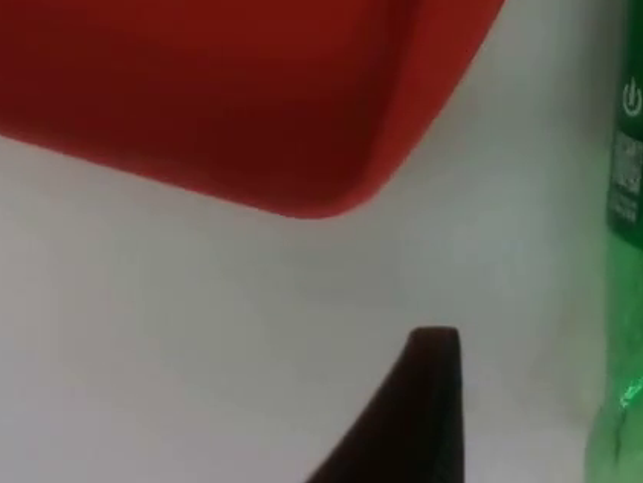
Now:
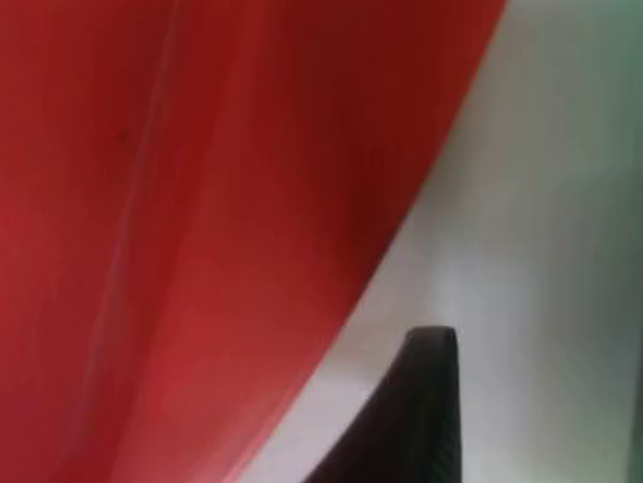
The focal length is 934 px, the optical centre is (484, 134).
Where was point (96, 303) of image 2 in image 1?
[362, 54]
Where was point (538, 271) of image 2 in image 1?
[584, 30]
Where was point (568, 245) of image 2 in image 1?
[600, 15]
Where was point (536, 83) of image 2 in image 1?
out of view
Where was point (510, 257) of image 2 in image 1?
[570, 22]
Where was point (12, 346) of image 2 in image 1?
[322, 76]
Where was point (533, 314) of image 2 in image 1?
[582, 53]
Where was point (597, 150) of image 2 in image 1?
out of view
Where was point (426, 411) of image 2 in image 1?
on the gripper
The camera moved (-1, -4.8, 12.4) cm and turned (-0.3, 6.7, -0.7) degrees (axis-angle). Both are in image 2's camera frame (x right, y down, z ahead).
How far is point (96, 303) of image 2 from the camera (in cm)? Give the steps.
Same point in image 1: (362, 54)
Lens distortion: small
With the camera's turn undone = (362, 54) rotated by (0.3, -6.7, 0.7) degrees = (250, 45)
Disparity in y = 45 − 303 = -258 px
Pixels from centre = 45 − 134 = -89 px
Depth = (focal length × move down − pixels from centre × move ahead) ÷ disparity = (934 × (-4.8) − (-89) × 12.4) ÷ (-258) = (-4483.2 − (-1103.6)) ÷ (-258) = -3379.6 ÷ (-258) = 13.1 cm
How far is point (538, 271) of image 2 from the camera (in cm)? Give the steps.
Same point in image 1: (584, 30)
Lens distortion: small
With the camera's turn undone = (584, 30) rotated by (0.3, -6.7, 0.7) degrees = (476, 26)
Disparity in y = 26 − 271 = -245 px
Pixels from centre = 26 − 134 = -108 px
Depth = (focal length × move down − pixels from centre × move ahead) ÷ disparity = (934 × (-4.8) − (-108) × 12.4) ÷ (-245) = (-4483.2 − (-1339.2)) ÷ (-245) = -3144 ÷ (-245) = 12.8 cm
